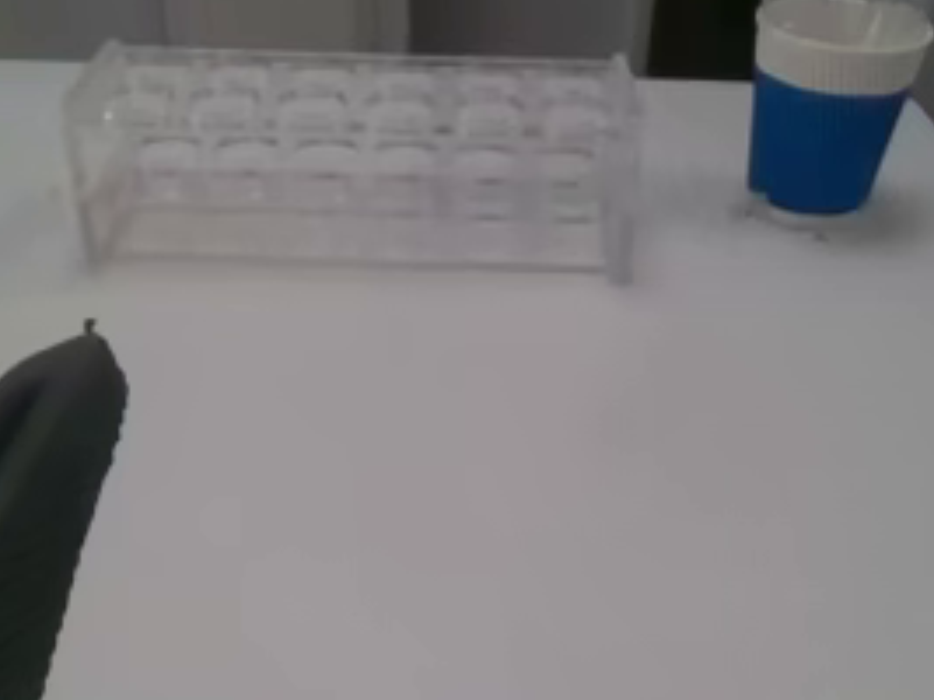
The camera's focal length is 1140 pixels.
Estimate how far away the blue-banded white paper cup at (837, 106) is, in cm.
49.9
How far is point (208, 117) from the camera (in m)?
0.50
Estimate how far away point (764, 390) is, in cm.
43.6
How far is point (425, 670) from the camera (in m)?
0.33
